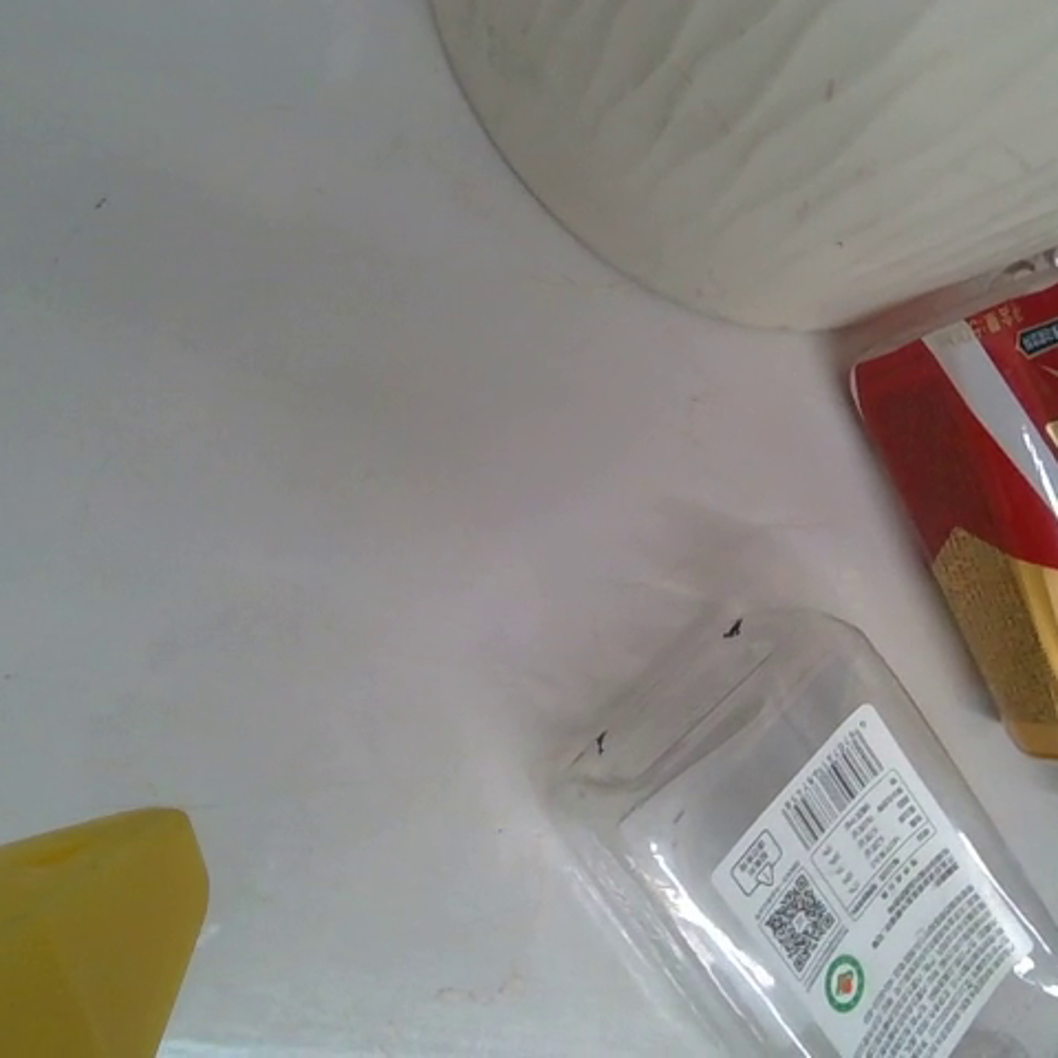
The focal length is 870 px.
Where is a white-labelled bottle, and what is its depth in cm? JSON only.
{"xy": [838, 882], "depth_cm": 20.7}
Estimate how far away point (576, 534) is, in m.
0.244
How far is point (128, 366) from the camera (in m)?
0.204
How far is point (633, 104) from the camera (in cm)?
19.4
